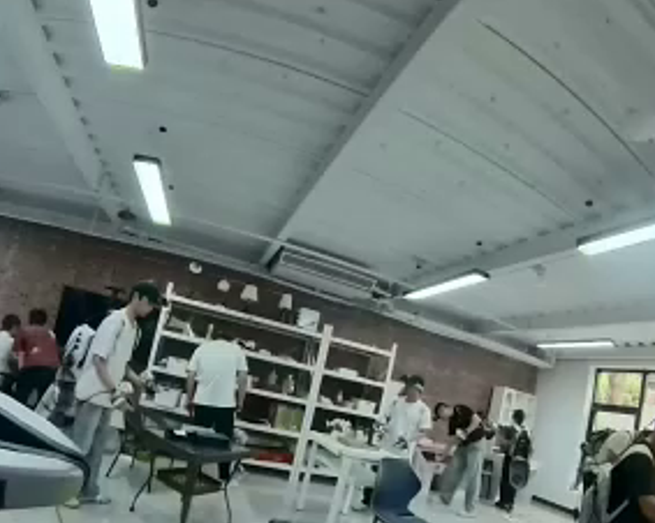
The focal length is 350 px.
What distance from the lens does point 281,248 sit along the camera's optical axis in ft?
13.64

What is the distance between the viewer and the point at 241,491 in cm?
280.2

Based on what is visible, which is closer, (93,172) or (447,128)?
(447,128)

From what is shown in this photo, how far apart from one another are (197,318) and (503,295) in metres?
3.72

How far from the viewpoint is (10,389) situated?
2.34m

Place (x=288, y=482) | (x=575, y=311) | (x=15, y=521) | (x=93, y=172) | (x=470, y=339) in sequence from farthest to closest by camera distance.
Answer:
1. (x=470, y=339)
2. (x=575, y=311)
3. (x=288, y=482)
4. (x=93, y=172)
5. (x=15, y=521)

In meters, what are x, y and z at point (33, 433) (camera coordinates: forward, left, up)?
(0.139, 0.165, -0.089)

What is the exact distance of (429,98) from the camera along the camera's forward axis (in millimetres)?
1919

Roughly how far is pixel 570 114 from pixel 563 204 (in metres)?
0.88

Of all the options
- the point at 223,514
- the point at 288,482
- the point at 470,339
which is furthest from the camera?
the point at 470,339

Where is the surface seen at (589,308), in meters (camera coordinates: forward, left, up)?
(3.815, -3.190, -0.422)

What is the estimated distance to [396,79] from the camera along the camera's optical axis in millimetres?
1597

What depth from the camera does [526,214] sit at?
264.7 centimetres

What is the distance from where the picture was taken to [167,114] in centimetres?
231.0

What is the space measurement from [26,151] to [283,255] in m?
2.91

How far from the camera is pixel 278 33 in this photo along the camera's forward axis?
1.67m

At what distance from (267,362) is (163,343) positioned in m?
1.24

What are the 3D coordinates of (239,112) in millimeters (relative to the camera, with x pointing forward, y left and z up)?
(2246, 548, 993)

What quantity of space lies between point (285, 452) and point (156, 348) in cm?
198.9

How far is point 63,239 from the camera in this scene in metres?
3.70

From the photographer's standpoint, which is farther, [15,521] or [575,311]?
[575,311]

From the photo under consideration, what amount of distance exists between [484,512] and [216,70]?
5306 mm

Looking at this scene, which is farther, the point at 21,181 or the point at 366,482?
the point at 21,181
